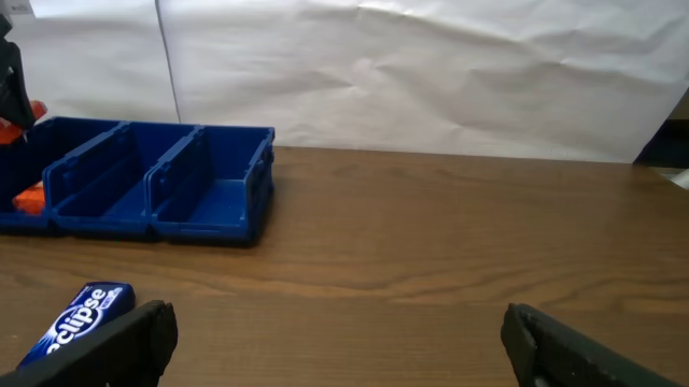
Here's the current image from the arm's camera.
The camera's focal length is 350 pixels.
From where this photo was taken, how far away is the blue candy pack? [cm] About 27.9 centimeters from the camera.
Quick one: fingertip distance to the blue plastic three-compartment tray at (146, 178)? [cm] 31.2 centimeters from the fingertips.
L/R offset to the blue candy pack from the tips? [cm] From here, 19.3 centimeters to the left.
